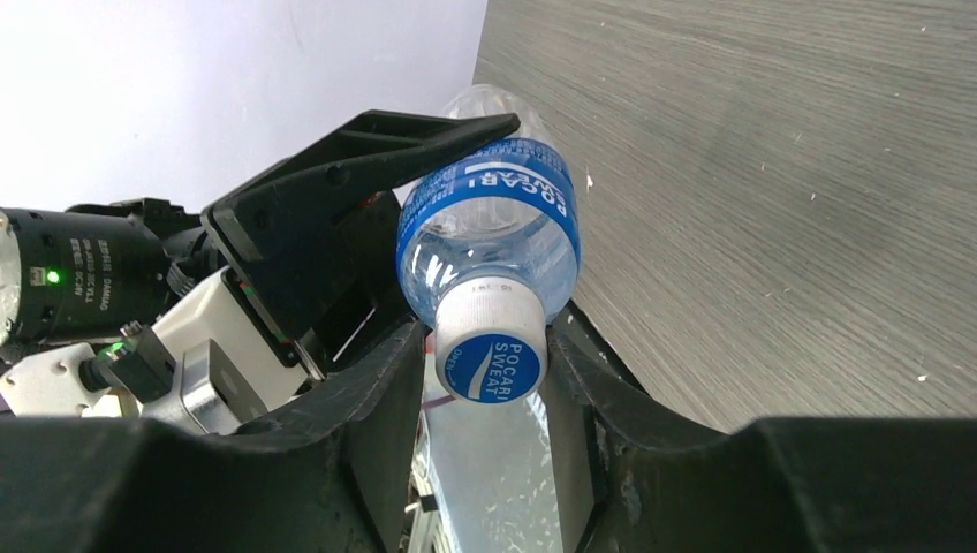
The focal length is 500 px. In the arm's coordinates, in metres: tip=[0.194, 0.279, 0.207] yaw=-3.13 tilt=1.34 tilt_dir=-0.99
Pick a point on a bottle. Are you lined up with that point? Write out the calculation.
Bottle: pixel (486, 233)
Spot straight below the gripper: (869, 328)
Offset right in the picture: about -0.006 m
Offset up in the picture: about 0.032 m
Picture right, in the arm's axes = (cos(yaw), sin(yaw)) = (cos(-3.13), sin(-3.13)) = (-1.000, -0.012)
Picture up, in the arm's axes = (-sin(yaw), cos(yaw)) = (0.012, -1.000)
Move = offset right * picture right + offset up * picture up = -0.006 * (-1.000, -0.012) + 0.032 * (0.012, -1.000) = (0.006, -0.032) m
Goal = tip + move = (0.194, 0.279) + (0.006, -0.032) = (0.200, 0.247) m
Length of the move = sqrt(0.006^2 + (-0.032)^2) = 0.033 m
Lined up (within 0.02 m)? 0.033 >= 0.02, so no
